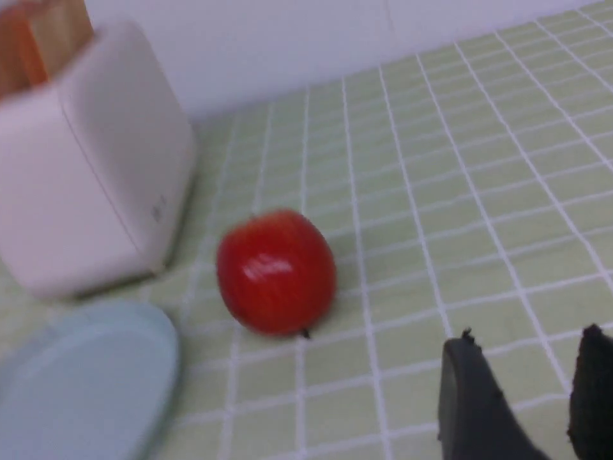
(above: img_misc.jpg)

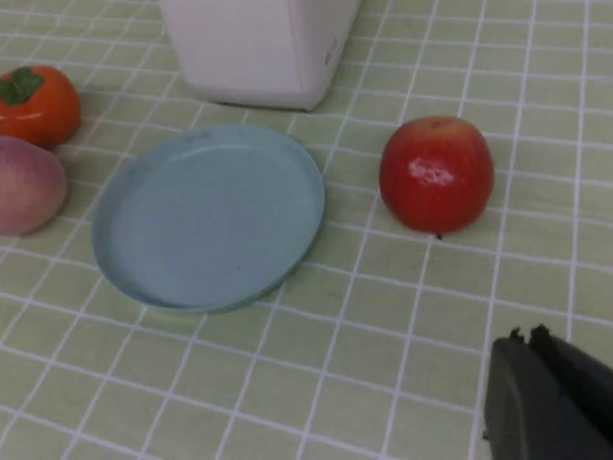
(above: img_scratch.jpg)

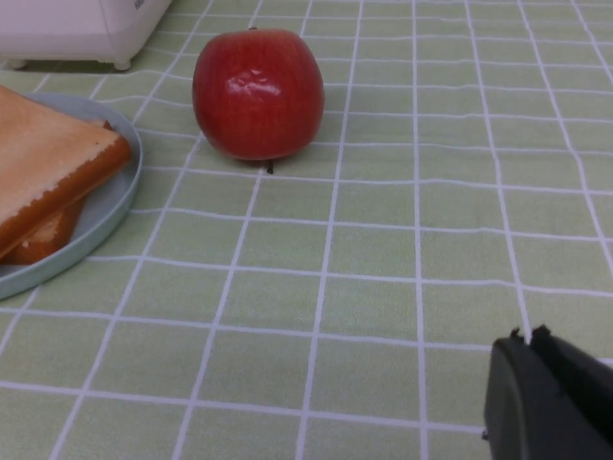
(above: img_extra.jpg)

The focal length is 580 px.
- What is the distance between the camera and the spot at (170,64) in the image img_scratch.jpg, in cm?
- About 62.8cm.
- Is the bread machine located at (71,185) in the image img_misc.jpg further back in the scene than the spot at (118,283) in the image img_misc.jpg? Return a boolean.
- False
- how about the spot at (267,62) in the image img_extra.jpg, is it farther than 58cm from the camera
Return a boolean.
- False
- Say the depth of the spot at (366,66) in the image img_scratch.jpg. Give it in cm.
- About 57.4cm.
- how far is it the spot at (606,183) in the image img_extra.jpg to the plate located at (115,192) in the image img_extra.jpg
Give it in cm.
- About 29.0cm.
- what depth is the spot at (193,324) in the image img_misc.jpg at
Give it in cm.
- About 44.4cm.
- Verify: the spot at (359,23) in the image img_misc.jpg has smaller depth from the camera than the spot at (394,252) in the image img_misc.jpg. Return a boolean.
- False
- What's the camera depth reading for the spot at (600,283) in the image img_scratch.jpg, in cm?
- About 39.1cm.
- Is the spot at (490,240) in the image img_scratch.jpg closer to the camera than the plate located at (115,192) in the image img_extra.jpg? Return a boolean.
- False
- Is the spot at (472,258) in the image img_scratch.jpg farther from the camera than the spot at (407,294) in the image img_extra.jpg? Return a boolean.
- True
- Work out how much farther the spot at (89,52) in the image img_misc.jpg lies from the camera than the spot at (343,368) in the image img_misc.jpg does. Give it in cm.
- About 10.8cm.
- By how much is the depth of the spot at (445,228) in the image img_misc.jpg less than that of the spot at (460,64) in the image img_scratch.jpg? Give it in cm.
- 11.9cm.
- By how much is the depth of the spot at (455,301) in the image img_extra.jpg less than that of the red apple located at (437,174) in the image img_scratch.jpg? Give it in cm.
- 9.7cm.
